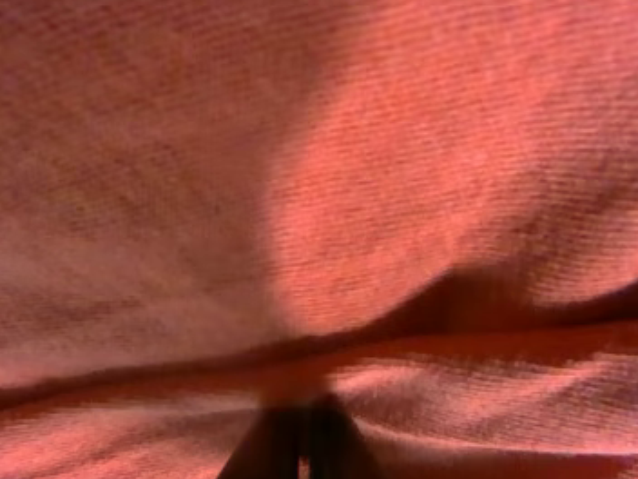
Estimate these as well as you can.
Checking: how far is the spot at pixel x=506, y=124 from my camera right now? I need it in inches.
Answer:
about 2.5 in
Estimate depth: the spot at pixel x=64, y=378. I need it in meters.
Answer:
about 0.092 m
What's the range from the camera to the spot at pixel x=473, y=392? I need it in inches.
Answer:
about 3.4 in
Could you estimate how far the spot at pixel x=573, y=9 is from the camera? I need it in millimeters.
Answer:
about 57 mm
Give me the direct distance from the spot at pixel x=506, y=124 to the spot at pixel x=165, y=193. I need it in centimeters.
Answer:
about 4.0 cm
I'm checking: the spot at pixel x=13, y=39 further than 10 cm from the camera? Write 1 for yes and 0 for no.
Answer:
0
